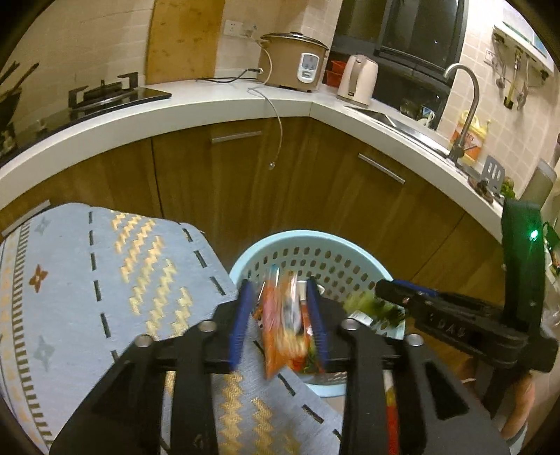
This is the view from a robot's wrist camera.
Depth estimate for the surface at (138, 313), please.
15.6 cm
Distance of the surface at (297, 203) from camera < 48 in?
yes
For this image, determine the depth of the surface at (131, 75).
38.0 cm
